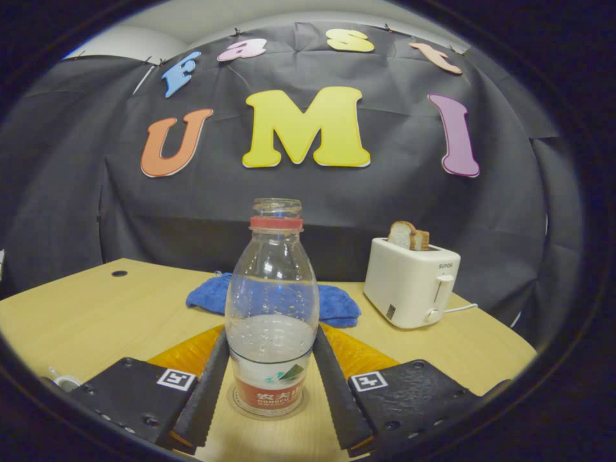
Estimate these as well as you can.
distance from camera to the surface at column 407, row 215 (centimeters): 48.7
Euclidean the surface at column 389, row 348–the surface at column 310, row 257 (centimeters): 34.6
the surface at column 222, row 190 camera distance (centimeters): 55.8
far object the surface at column 253, row 272 vs the surface at column 218, row 138: surface at column 218, row 138
nearest pick (the surface at column 183, row 196, the surface at column 389, row 348): surface at column 389, row 348
